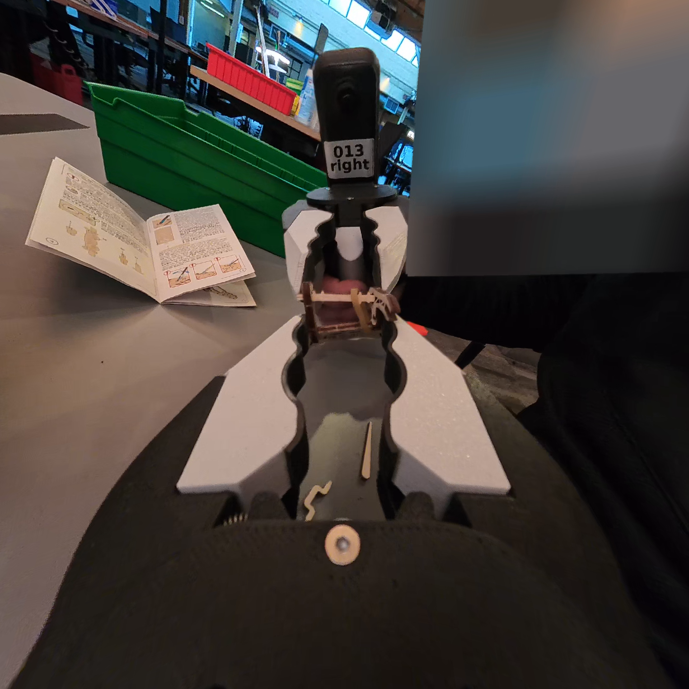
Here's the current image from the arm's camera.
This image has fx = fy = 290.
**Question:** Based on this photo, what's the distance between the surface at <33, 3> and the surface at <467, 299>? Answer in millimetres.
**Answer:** roughly 3132 millimetres

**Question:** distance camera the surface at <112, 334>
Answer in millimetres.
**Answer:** Somewhere near 215 millimetres.

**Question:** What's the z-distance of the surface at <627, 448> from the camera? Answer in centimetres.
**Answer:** About 18.6 centimetres from the camera.

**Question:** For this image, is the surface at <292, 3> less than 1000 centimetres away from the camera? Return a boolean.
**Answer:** true

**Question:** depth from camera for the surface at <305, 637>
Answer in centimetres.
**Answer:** I'd estimate 4.0 centimetres.

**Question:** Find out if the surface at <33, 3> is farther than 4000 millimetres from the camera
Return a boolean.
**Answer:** false

